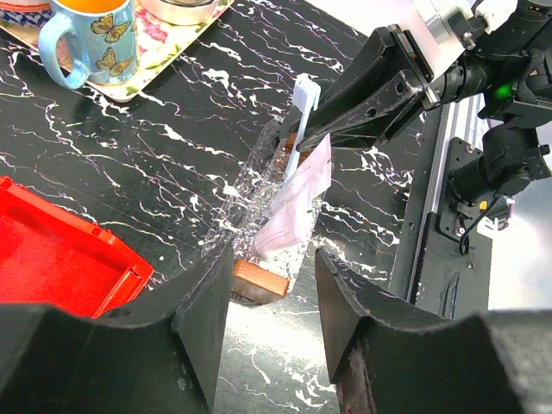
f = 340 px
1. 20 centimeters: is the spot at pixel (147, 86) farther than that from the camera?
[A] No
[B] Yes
[B]
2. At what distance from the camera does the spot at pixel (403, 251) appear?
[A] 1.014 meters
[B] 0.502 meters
[B]
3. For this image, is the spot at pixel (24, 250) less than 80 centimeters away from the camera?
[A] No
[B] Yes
[B]
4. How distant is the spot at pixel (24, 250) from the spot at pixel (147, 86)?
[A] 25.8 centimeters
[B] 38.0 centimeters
[A]
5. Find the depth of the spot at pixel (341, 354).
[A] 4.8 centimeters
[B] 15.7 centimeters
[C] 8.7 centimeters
[C]
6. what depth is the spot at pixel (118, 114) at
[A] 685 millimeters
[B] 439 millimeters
[B]
